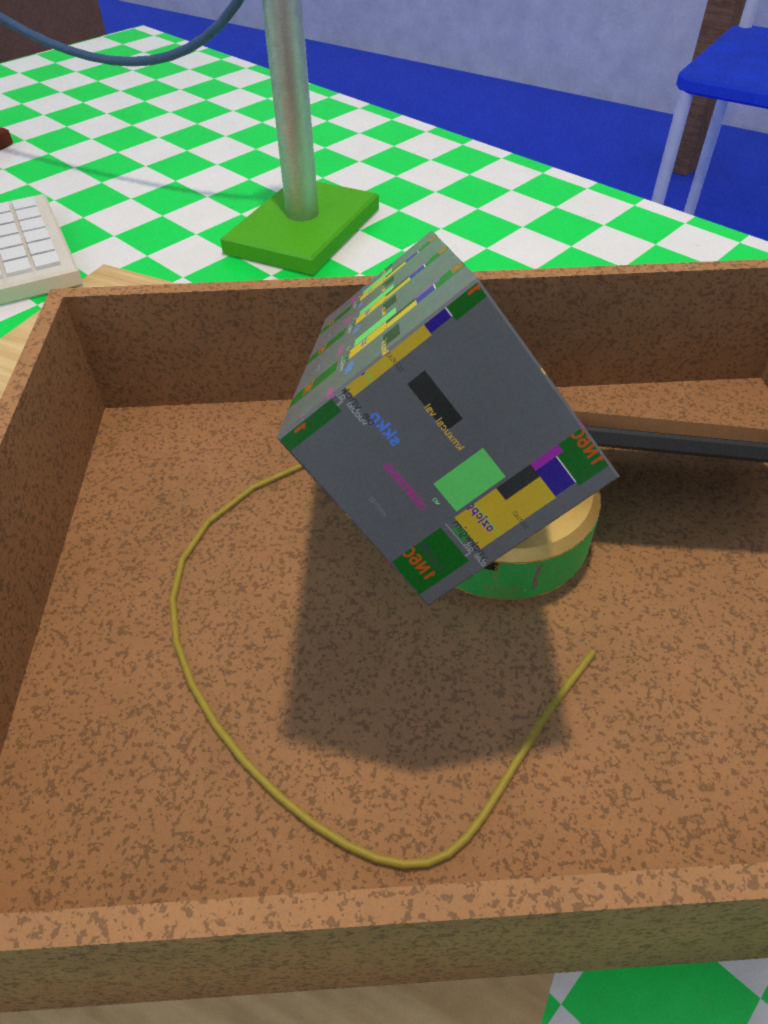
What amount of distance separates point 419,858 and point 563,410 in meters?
0.162

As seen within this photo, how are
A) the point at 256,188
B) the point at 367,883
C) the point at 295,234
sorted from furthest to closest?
the point at 256,188, the point at 295,234, the point at 367,883

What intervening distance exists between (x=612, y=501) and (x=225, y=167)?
1.570ft

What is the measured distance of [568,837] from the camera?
0.262 meters

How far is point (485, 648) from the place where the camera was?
1.033 feet

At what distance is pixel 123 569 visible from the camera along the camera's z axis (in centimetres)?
34.6

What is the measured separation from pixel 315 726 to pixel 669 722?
0.458 ft

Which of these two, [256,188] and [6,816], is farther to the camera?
[256,188]

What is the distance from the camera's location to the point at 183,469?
1.280 feet

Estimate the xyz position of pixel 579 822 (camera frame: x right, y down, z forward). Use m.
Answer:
(0.070, 0.112, 0.266)

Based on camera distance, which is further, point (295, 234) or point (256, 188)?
point (256, 188)

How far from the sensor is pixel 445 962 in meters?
0.216

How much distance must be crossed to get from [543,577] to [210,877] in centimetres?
17.3

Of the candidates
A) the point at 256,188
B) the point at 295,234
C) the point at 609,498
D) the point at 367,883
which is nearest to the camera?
the point at 367,883

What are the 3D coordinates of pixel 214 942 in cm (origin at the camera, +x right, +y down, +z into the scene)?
(-4.2, 10.7, 18.3)

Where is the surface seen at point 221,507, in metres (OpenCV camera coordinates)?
(-0.082, -0.002, 0.371)

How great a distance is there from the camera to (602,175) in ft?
7.326

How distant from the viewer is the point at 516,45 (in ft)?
8.844

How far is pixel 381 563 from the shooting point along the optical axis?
346 millimetres

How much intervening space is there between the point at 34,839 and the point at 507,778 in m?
0.172

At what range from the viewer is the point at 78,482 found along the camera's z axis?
379 millimetres

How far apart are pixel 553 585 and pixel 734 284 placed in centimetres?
19.7
